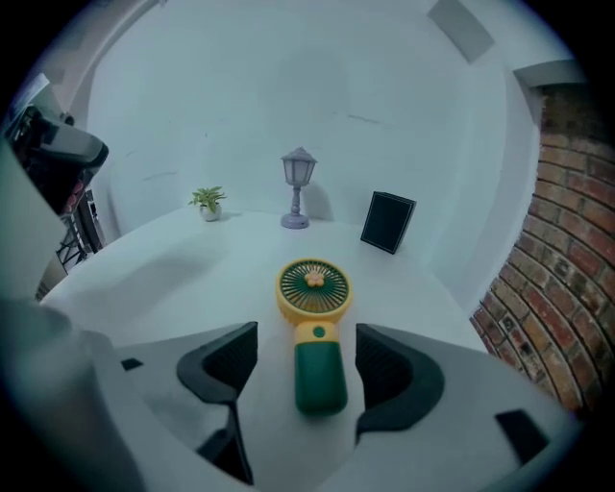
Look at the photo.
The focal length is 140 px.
Question: Order the spot at (x=199, y=258) and the spot at (x=354, y=360) by distance to the camera: which is closest?
(A) the spot at (x=354, y=360) (B) the spot at (x=199, y=258)
Answer: A

Question: Estimate how far from the lens the spot at (x=257, y=171) is.
(A) 0.127 m (B) 0.072 m (C) 0.223 m (D) 0.392 m
Answer: D

Question: how far the spot at (x=306, y=154) from the spot at (x=238, y=307)
(A) 0.313 m (B) 0.591 m (C) 1.116 m
Answer: A

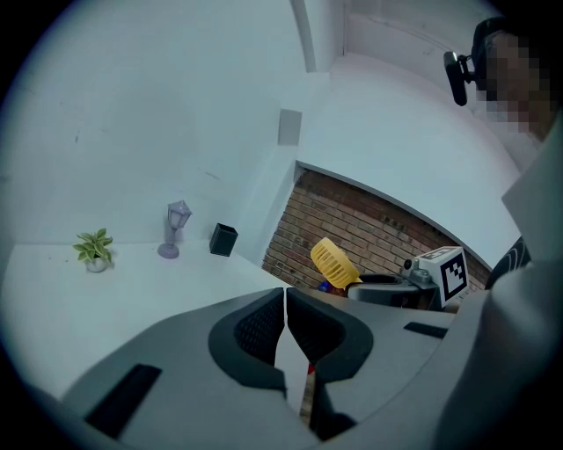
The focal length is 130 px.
Question: Order the fan seen at (x=334, y=262) and the spot at (x=241, y=152) by distance to the camera: which is closest?
(A) the fan seen at (x=334, y=262) (B) the spot at (x=241, y=152)
Answer: A

Question: Estimate how far from the lens the spot at (x=171, y=211) is.
(A) 0.327 m (B) 0.459 m (C) 0.233 m
Answer: A

Question: how far the spot at (x=365, y=148) from the fan seen at (x=334, y=262)
(A) 0.576 m (B) 0.897 m (C) 1.398 m (D) 2.177 m
Answer: B

